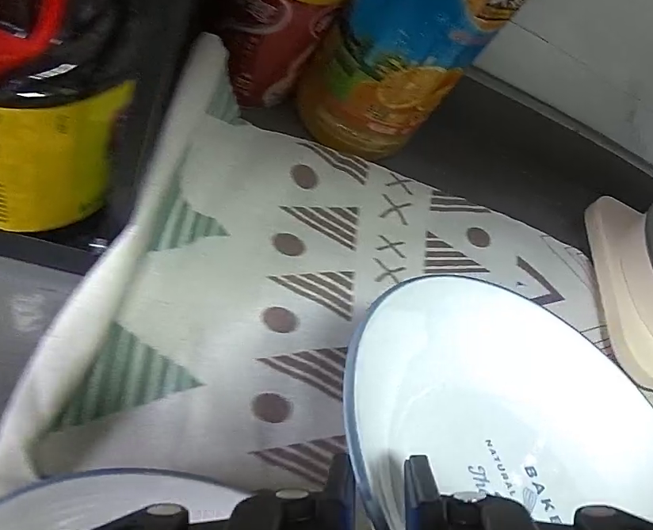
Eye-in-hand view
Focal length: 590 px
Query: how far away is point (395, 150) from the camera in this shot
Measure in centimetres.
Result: 37.0cm
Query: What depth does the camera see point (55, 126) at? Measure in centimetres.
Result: 19.1cm
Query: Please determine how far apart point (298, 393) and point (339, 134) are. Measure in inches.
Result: 6.4in
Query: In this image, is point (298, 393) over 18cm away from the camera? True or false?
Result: true
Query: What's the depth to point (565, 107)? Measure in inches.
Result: 17.1in
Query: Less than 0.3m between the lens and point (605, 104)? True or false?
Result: false
